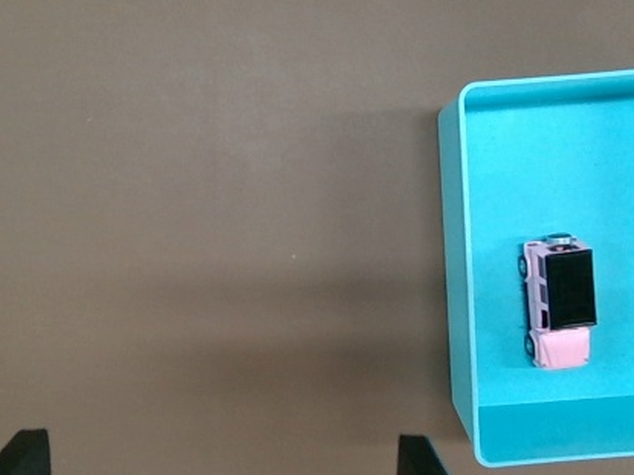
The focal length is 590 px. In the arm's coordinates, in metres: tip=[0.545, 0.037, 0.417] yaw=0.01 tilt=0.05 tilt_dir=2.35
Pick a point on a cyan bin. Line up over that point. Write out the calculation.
Cyan bin: pixel (457, 263)
Where the gripper would land: (268, 261)
Gap right in the image: about 0.168 m
Gap up in the image: about 0.002 m
Image right, in the arm's axes = (cos(yaw), sin(yaw)) = (cos(0.01), sin(0.01)) = (1.000, 0.010)
Image up, in the arm's axes = (-sin(yaw), cos(yaw)) = (-0.010, 1.000)
Move = gap right * image right + gap up * image up = 0.168 * (1.000, 0.010) + 0.002 * (-0.010, 1.000) = (0.168, 0.004) m
New position = tip + move = (0.545, 0.037) + (0.168, 0.004) = (0.713, 0.041) m
Length of the move = sqrt(0.168^2 + 0.004^2) = 0.168 m
Lined up to begin with (within 0.02 m)? 0.168 >= 0.02, so no
